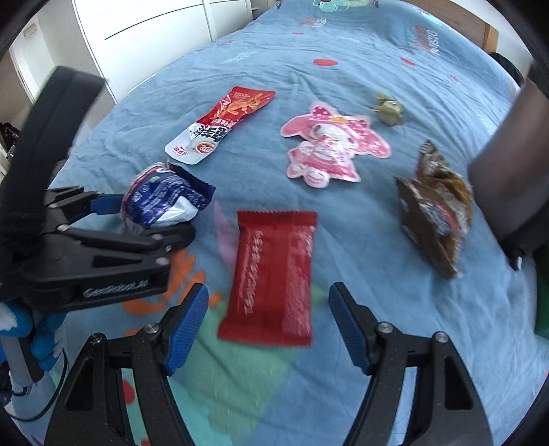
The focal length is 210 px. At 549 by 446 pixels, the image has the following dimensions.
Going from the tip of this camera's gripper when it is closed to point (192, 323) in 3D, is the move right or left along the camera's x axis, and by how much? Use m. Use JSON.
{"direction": "left", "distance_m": 0.038}

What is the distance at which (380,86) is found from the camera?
0.22 metres

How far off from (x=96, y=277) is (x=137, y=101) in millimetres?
433

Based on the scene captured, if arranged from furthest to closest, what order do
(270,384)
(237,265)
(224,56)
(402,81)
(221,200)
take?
(224,56) > (402,81) > (221,200) > (237,265) > (270,384)

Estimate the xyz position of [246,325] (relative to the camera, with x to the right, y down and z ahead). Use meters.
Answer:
(-0.013, 0.056, 0.115)

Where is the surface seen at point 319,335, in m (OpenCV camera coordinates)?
(0.030, 0.062, 0.110)

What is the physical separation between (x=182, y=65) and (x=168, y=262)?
553 mm

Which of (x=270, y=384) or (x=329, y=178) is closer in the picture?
(x=270, y=384)

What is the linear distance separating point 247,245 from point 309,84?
0.774ft

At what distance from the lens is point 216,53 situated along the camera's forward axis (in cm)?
39.6

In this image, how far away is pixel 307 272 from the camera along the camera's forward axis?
12.6 centimetres

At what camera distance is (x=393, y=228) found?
0.440 ft

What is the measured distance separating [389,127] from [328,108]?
7.0 centimetres

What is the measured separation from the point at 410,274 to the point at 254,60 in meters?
0.42

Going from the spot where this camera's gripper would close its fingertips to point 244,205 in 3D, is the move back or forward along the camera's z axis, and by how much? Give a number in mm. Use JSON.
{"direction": "forward", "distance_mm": 26}

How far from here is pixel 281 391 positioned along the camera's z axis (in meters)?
0.10

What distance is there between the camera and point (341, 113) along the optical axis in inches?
7.71

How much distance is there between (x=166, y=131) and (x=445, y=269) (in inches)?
12.32

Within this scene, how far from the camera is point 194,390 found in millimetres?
99

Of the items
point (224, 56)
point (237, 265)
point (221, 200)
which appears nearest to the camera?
point (237, 265)

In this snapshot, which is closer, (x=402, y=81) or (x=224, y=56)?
(x=402, y=81)

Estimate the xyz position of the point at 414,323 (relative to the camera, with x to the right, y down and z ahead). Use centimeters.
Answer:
(9.4, 6.0, 10.2)

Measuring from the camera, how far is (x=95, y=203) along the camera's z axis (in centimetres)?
13.5

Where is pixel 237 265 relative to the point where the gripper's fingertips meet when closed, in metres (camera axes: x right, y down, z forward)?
(-0.021, -0.014, 0.003)

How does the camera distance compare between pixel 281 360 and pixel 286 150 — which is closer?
pixel 281 360

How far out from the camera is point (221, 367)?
106 mm

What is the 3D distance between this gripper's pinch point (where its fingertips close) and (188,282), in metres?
0.06
